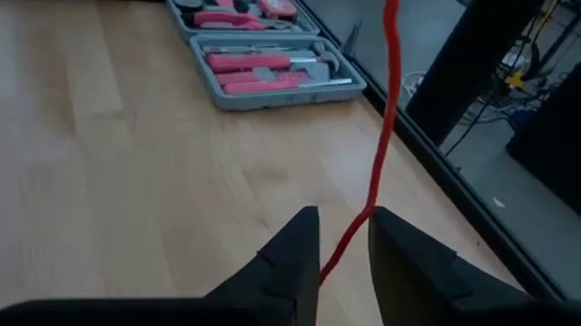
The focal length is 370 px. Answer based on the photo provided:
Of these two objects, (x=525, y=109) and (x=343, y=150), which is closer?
(x=343, y=150)

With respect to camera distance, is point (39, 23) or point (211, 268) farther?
point (39, 23)

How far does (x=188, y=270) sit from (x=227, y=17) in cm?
36.4

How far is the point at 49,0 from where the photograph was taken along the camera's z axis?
46.8 cm

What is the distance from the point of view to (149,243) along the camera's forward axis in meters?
0.288

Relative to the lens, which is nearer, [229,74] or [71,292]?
[71,292]

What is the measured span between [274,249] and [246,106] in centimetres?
34.5

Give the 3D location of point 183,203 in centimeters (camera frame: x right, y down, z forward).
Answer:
(-9.0, 3.4, 31.9)

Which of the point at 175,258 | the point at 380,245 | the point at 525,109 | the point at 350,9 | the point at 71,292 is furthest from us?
the point at 350,9

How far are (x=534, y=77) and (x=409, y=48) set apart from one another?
0.821 metres

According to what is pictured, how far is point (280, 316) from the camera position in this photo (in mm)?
43

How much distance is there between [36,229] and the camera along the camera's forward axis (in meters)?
0.274

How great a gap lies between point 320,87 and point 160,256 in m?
0.271

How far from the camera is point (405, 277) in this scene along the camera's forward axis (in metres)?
0.073

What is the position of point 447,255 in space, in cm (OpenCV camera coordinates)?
(3.1, 1.8, 7.2)

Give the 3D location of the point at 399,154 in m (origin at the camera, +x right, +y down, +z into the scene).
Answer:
(0.130, -0.010, 0.439)

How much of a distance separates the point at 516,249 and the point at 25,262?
0.417 meters

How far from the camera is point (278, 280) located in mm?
63

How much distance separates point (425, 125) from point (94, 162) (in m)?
0.877

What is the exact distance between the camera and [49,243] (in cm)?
27.0

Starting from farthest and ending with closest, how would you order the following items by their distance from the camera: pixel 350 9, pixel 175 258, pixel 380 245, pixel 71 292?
pixel 350 9
pixel 175 258
pixel 71 292
pixel 380 245

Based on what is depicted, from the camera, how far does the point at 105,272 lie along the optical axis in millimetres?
265

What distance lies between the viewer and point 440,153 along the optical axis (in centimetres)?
42.8
